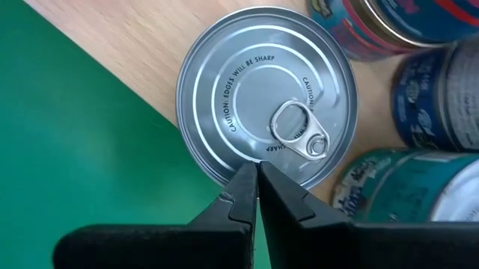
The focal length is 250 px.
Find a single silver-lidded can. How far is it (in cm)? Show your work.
Position in the image: (266, 98)
Opposite edges: (177, 92), (356, 101)
Size in the image = sqrt((356 - 177)**2 + (101 - 92)**2) = 179 px
True size ~ 8.3 cm
Depth = focal length * true size / size in the image = 250 * 8.3 / 179 = 11.6 cm
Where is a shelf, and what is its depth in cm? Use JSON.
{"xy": [128, 45], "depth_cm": 12.4}
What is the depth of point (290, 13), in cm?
10.5
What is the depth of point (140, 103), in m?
0.169
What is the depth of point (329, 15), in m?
0.127
